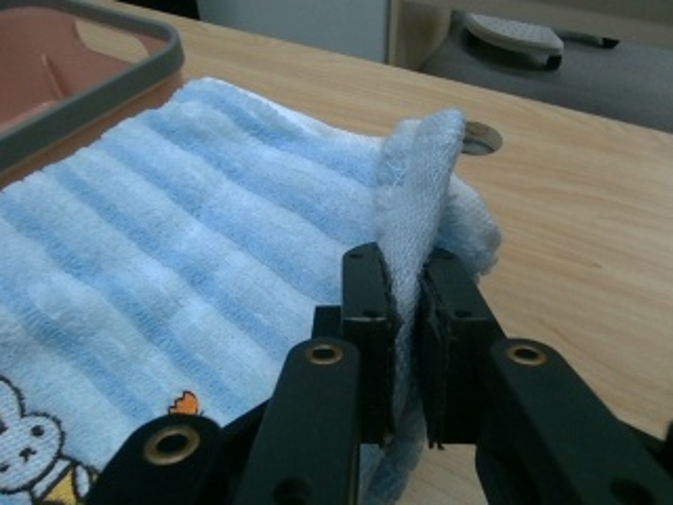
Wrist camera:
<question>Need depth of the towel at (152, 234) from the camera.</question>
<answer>13.9 cm</answer>
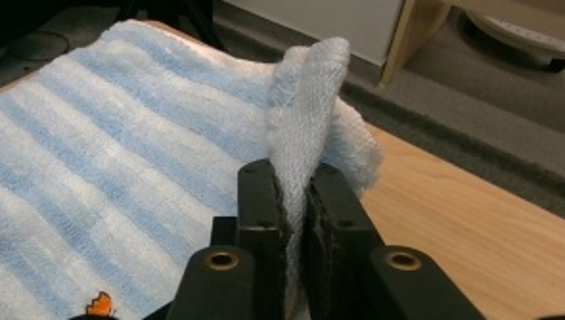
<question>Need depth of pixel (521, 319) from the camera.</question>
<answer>27.5 cm</answer>
